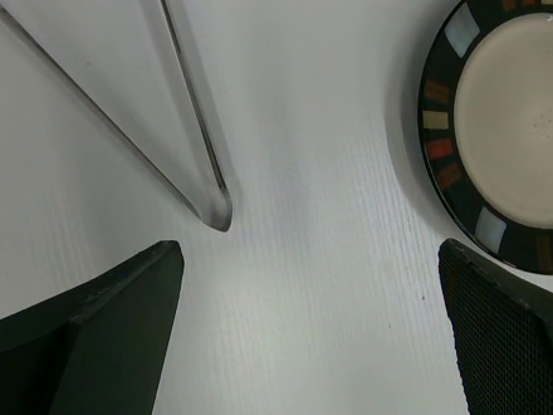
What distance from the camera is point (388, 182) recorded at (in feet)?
1.125

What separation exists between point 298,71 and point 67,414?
11.01 inches

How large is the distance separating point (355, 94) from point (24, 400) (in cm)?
29.8

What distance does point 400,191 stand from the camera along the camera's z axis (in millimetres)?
344

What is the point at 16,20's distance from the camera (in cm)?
30.1

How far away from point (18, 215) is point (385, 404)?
0.274 metres

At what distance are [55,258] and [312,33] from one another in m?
0.221

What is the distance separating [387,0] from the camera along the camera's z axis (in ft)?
1.108

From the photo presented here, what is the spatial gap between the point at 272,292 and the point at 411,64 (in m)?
0.187

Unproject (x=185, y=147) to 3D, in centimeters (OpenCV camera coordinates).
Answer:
(-5.9, -3.9, 32.0)

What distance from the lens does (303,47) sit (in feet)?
1.082

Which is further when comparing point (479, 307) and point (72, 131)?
point (72, 131)

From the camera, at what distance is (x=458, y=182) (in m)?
0.330

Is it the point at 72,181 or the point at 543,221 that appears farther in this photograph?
the point at 543,221

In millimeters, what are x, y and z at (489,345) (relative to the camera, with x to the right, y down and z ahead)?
(47, 30, 107)

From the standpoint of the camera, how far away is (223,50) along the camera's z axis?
1.054ft

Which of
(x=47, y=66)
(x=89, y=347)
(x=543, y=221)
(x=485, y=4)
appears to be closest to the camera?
(x=89, y=347)

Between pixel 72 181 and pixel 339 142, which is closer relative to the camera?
pixel 72 181

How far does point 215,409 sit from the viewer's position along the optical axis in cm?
33.0

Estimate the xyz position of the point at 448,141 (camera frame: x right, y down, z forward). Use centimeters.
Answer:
(11.8, -4.5, 32.9)

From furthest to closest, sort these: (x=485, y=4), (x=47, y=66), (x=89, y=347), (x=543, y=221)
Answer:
(x=543, y=221), (x=485, y=4), (x=47, y=66), (x=89, y=347)

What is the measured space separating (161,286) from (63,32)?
0.779ft

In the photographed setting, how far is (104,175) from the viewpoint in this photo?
0.313 meters
